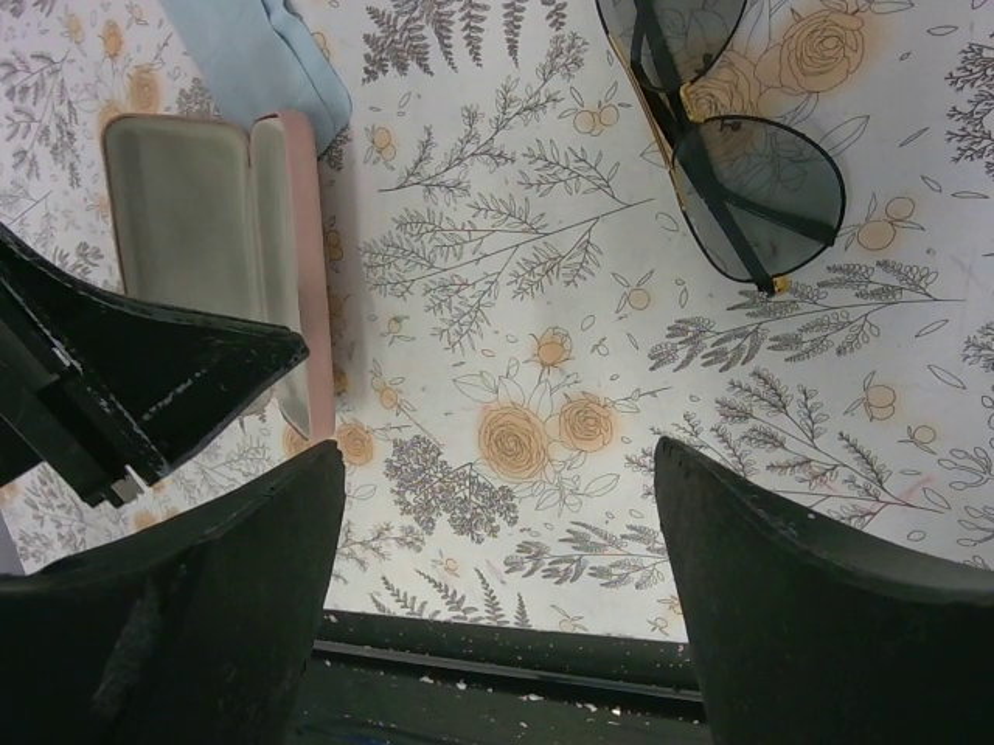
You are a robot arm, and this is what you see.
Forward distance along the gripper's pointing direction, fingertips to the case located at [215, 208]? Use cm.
~20.8 centimeters
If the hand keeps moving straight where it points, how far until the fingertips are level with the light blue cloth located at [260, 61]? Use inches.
~10.1 inches
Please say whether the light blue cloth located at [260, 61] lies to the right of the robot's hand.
No
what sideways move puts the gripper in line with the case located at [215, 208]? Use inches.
Left: 6.2 inches
